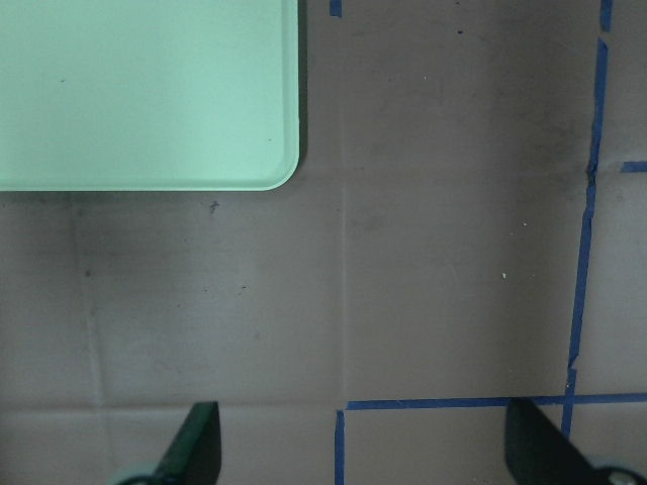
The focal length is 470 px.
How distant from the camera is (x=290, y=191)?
0.437 meters

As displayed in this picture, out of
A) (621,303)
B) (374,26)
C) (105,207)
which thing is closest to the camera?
(374,26)

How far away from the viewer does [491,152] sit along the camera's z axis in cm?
43.3

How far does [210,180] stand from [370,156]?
14.9 centimetres

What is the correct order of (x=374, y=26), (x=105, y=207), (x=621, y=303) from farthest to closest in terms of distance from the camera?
(x=621, y=303) > (x=105, y=207) > (x=374, y=26)

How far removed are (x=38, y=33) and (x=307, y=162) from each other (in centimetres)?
25.7

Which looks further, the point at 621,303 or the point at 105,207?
the point at 621,303

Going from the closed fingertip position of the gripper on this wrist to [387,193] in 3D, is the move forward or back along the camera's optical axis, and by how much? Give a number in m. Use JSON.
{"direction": "forward", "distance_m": 0.280}

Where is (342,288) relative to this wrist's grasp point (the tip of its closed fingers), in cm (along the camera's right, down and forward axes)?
(0.1, -1.2, 29.9)

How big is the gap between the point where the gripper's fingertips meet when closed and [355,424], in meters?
0.357

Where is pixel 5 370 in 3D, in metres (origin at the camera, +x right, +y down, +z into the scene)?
(-0.328, 0.133, 0.470)

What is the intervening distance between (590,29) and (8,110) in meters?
0.524

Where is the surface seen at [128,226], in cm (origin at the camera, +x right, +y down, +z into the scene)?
(-19.0, -1.2, 44.1)

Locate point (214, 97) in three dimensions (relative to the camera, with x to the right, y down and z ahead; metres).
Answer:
(-0.102, -0.127, 0.417)

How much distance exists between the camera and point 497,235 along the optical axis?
45.0cm

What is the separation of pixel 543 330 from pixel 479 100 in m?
0.238

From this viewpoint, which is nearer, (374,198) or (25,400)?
(374,198)

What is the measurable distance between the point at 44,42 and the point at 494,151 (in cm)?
41.1

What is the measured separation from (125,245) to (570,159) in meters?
0.427

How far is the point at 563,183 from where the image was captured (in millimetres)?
441

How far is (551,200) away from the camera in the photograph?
1.457 ft

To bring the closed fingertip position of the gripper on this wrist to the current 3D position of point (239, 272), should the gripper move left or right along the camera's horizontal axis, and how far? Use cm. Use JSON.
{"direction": "left", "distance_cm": 9.9}

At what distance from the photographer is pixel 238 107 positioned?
419 mm

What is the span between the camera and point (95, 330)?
18.21 inches

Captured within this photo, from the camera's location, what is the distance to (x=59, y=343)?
0.465m

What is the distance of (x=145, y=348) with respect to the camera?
467 mm

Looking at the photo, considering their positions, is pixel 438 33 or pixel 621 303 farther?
pixel 621 303
